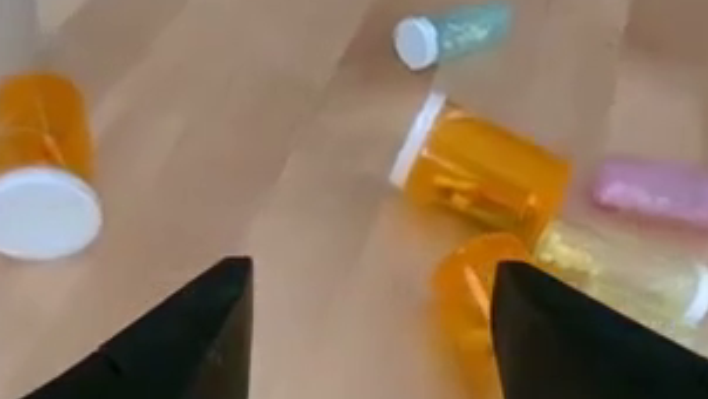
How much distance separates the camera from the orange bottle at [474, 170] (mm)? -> roughly 321 mm
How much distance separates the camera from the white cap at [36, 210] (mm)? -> roughly 283 mm
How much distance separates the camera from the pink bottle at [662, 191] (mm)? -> roughly 343 mm
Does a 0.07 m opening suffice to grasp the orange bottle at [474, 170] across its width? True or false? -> true
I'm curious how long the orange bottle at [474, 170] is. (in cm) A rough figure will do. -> roughly 7 cm
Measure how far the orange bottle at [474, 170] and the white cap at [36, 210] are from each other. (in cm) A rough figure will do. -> roughly 18 cm
